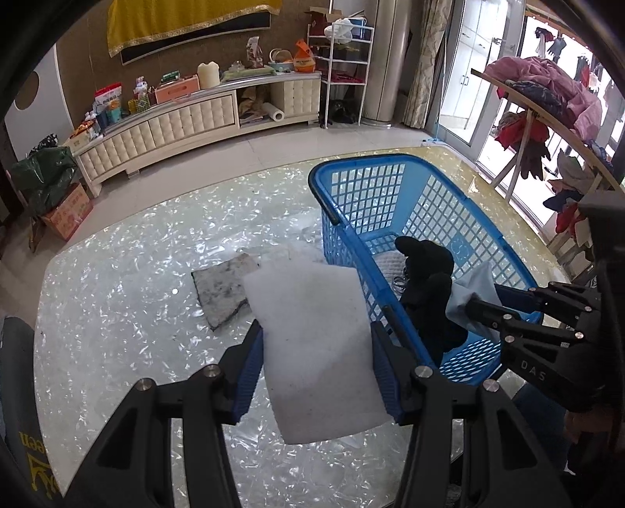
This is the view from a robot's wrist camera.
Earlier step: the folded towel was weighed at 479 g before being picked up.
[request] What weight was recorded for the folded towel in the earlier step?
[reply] 479 g
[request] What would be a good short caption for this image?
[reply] Gripper handling laundry at a shiny table
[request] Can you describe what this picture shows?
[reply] A black gripper holds a folded white cloth over a shiny, pearly table beside a blue plastic basket with clothes in it, in a room with a long cream cabinet and a rack of laundry.
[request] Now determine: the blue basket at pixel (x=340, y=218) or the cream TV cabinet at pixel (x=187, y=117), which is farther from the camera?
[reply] The cream TV cabinet
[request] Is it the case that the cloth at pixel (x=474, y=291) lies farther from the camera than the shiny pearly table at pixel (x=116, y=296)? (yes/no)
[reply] No
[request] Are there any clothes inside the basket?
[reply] Yes, there are.
